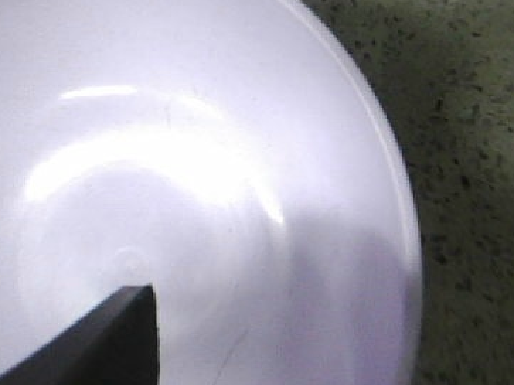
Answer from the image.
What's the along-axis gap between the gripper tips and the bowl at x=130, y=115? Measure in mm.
Approximately 65 mm.
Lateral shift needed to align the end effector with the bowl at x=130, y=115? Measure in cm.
5.4 cm to the left.
